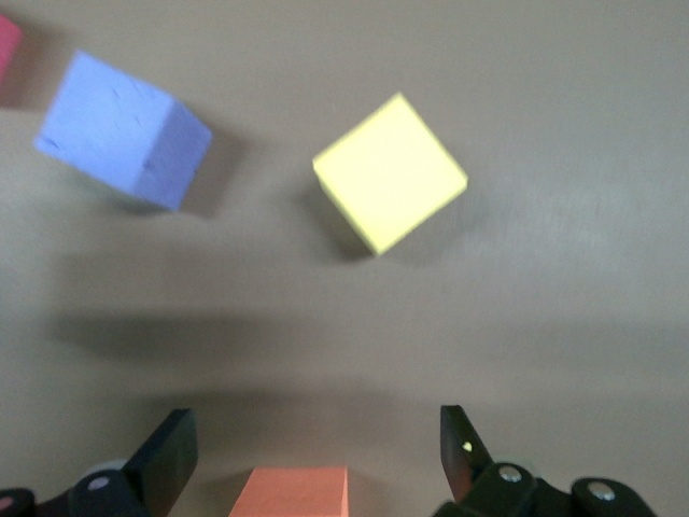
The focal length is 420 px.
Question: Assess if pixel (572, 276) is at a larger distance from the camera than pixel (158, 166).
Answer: Yes.

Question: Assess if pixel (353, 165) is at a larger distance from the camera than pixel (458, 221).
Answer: No.

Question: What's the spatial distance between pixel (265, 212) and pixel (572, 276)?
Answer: Roughly 20.8 cm.

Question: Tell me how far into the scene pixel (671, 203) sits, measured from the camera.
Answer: Roughly 27.2 cm.

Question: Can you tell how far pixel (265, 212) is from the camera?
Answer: Roughly 28.1 cm.

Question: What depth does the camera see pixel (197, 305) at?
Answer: Roughly 28.0 cm.

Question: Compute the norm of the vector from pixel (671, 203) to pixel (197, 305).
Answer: Roughly 32.2 cm.

